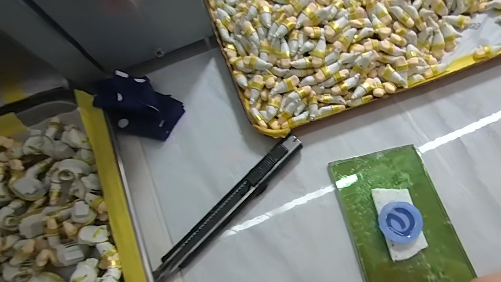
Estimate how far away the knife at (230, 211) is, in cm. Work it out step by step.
Edge pixels: (156, 281), (299, 139)
Actual size parallel to the image plane: about 14.1 cm
Size in pixels = sqrt((299 - 156)^2 + (281 - 139)^2) = 202 px
Focal length: about 270 px
Depth = focal length * actual size / size in pixels = 270 * 14.1 / 202 = 18.8 cm
